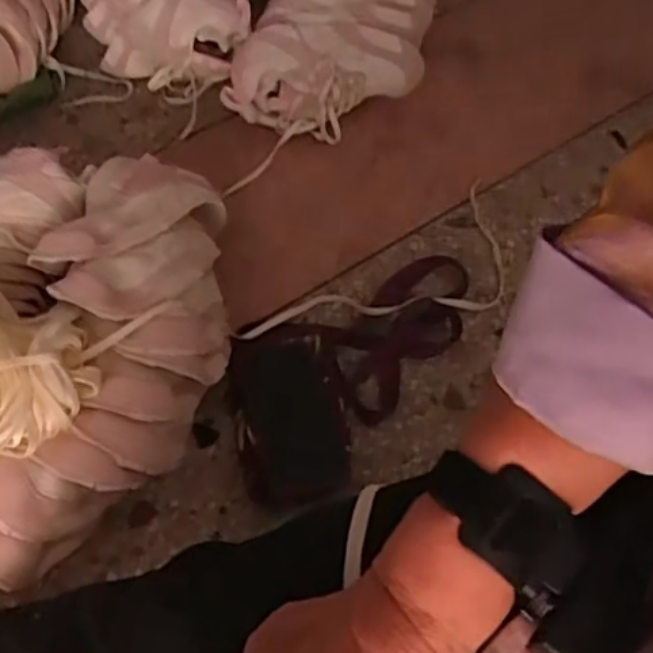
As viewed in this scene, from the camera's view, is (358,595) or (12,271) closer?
(358,595)

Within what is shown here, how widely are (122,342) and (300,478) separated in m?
0.223

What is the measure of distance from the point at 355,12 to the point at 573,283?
77.6cm

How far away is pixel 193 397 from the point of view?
0.733m

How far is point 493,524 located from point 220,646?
18.6cm

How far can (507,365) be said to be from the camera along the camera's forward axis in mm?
303

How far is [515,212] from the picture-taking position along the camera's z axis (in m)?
0.962

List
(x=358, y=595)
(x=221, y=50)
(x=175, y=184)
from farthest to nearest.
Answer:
(x=221, y=50) > (x=175, y=184) > (x=358, y=595)

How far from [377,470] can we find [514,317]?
505mm

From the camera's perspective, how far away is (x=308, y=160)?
0.993m

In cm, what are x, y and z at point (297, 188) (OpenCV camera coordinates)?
(-4.0, -18.7, 102.4)

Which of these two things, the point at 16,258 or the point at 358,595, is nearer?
the point at 358,595

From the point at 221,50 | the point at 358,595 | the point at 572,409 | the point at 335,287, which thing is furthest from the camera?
the point at 221,50

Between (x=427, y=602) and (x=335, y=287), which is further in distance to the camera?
(x=335, y=287)

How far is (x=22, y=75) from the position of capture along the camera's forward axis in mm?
978

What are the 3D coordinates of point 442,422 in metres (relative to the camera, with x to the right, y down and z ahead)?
(0.122, 0.100, 0.813)

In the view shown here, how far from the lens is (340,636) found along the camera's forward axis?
300 mm

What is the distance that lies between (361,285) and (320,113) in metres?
0.236

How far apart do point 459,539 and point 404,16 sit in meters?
0.889

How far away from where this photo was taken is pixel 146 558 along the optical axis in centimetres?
74.0

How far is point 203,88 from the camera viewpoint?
1.006 m

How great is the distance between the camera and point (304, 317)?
2.838ft

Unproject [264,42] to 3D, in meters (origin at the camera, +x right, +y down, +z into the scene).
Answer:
(-0.077, -0.354, 0.926)
